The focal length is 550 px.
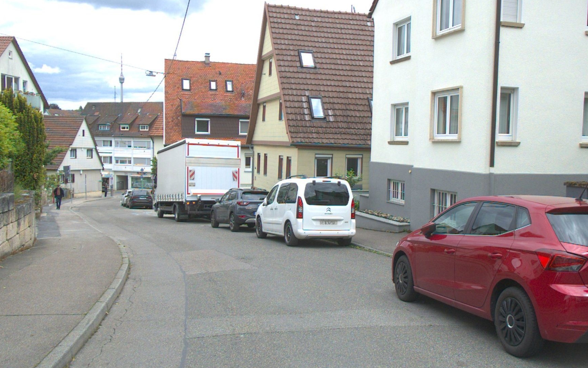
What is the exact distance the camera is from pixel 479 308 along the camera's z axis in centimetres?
571

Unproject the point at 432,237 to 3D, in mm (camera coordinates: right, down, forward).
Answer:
(1744, 636, 6877)

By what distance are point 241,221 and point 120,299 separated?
11489 mm

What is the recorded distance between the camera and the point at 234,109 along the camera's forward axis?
46.2 m

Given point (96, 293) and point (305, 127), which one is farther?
point (305, 127)

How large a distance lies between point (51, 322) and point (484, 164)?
435 inches

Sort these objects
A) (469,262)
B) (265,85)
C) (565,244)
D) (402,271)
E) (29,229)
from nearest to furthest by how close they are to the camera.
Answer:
(565,244), (469,262), (402,271), (29,229), (265,85)

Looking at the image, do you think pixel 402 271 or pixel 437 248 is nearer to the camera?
pixel 437 248

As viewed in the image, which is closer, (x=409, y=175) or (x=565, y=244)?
(x=565, y=244)

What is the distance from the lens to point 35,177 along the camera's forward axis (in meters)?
26.6

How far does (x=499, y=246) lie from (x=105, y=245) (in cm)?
1179

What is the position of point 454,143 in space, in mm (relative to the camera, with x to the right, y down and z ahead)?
(4458, -1056, 15196)

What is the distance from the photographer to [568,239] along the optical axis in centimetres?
463

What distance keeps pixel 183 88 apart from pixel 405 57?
100ft

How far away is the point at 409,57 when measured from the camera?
64.6ft

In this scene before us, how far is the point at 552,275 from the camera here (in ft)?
15.5

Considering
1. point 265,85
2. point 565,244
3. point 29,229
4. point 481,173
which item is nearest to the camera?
point 565,244

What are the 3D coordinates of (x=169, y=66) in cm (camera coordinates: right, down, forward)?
(-1086, -974, 4821)

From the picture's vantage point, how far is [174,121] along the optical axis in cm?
4510

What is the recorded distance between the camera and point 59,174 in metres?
67.3

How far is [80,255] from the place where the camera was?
1210 centimetres

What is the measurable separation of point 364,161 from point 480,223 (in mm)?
19910

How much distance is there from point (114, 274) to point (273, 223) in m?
6.93
